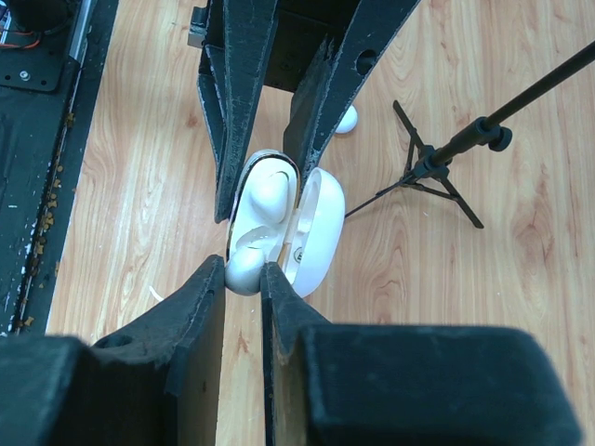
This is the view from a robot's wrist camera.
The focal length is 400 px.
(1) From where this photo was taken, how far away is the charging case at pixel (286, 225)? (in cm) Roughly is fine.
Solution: About 15 centimeters.
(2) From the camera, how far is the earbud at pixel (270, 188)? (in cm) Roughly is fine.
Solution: Around 15 centimeters.
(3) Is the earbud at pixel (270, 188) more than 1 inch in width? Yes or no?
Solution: No
